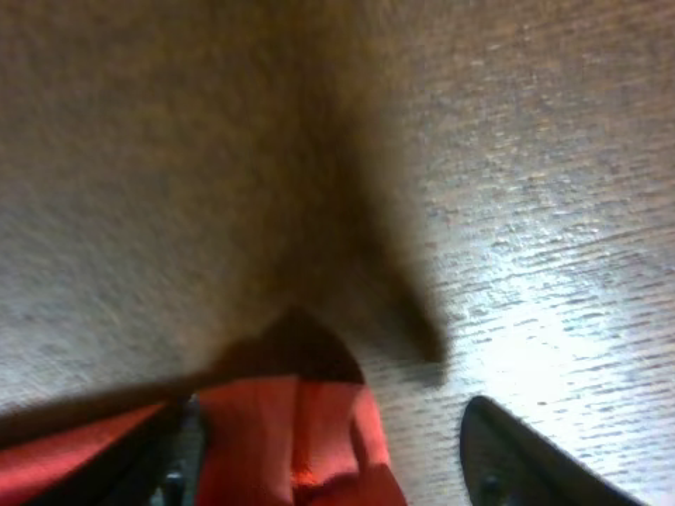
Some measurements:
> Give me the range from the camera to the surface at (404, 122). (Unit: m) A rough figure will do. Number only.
0.08
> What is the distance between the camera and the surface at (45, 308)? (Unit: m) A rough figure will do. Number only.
0.09
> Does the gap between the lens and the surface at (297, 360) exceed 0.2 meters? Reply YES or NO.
NO
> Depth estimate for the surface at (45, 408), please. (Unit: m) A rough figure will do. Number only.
0.10
